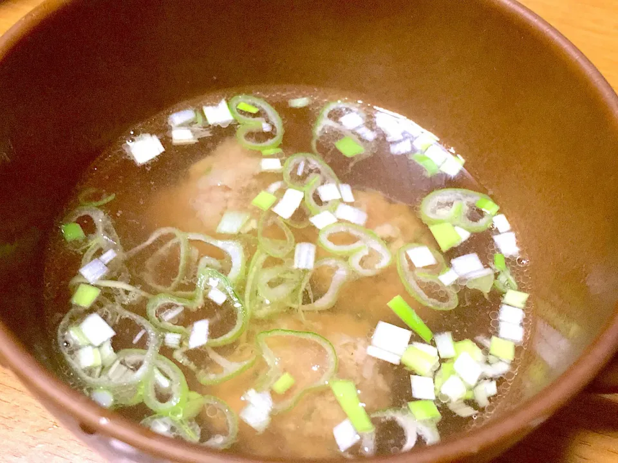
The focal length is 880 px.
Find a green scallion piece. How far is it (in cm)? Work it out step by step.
Pixel: (351, 404)
Opposite edges: (336, 379), (368, 431)
Apparent size = √((368 - 336)² + (431 - 379)²) = 61 px
Actual size ≈ 1.3 cm
Depth = focal length · actual size / apparent size = 880 · 1.3 / 61 = 18.8 cm
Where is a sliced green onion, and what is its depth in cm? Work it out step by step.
Pixel: (277, 368)
Opposite edges: (258, 380), (335, 352)
Apparent size = √((335 - 258)² + (380 - 352)²) = 82 px
Actual size ≈ 1.7 cm
Depth = focal length · actual size / apparent size = 880 · 1.7 / 82 = 18.2 cm
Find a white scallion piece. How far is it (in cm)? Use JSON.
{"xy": [144, 148], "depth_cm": 21.9}
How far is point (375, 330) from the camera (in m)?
0.191
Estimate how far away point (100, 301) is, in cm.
19.0
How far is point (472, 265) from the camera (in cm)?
20.5
